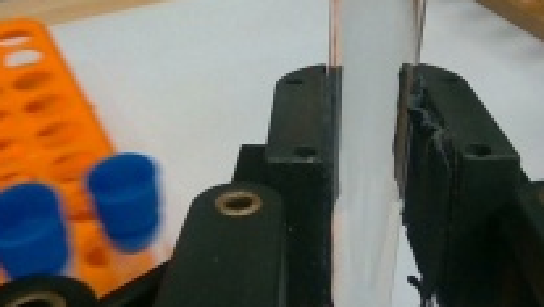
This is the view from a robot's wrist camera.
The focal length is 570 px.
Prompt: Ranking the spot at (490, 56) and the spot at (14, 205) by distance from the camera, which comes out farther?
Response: The spot at (490, 56)

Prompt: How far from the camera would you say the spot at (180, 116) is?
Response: 332mm

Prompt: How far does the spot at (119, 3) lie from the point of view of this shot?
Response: 473mm

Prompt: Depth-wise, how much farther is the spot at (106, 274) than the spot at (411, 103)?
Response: 113mm

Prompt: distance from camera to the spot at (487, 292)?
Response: 82mm

